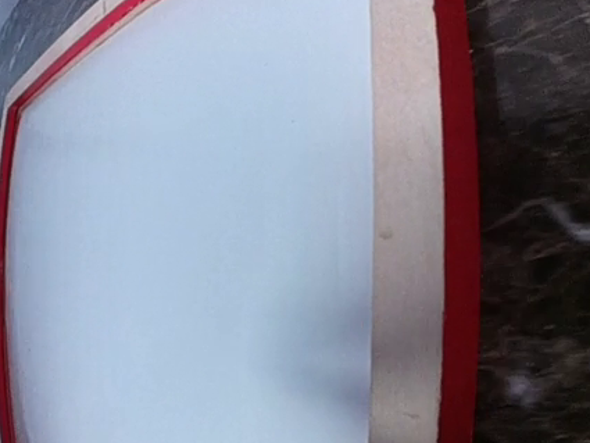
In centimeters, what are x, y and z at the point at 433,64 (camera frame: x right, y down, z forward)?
(2.9, -3.4, 9.6)

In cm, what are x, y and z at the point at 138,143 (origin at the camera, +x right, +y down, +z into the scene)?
(-6.6, -3.3, 19.2)

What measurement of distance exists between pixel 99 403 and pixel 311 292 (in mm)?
142

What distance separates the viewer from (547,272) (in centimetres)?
8.8

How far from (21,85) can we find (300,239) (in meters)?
0.30

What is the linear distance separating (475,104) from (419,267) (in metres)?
0.04

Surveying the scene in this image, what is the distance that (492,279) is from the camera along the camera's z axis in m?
0.10

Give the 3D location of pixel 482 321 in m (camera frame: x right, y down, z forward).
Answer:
(0.041, 0.021, 0.096)

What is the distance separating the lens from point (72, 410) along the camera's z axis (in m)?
0.22

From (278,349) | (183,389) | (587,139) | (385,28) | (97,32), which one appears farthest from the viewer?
(97,32)

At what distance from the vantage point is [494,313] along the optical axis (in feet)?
0.31

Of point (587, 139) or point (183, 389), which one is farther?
point (183, 389)

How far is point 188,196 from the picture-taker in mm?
164

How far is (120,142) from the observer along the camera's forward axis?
0.20 metres

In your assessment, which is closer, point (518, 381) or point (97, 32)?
point (518, 381)

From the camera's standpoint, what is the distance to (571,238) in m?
0.09

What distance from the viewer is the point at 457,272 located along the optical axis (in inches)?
3.61

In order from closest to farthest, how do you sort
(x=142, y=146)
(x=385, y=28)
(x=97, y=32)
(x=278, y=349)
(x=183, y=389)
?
(x=385, y=28) → (x=278, y=349) → (x=183, y=389) → (x=142, y=146) → (x=97, y=32)

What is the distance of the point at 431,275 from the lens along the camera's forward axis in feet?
0.30

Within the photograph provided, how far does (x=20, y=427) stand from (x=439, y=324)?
340 millimetres

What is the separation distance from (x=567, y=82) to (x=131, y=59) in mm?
187

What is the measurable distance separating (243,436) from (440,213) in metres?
0.09

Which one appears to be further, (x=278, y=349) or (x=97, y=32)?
(x=97, y=32)
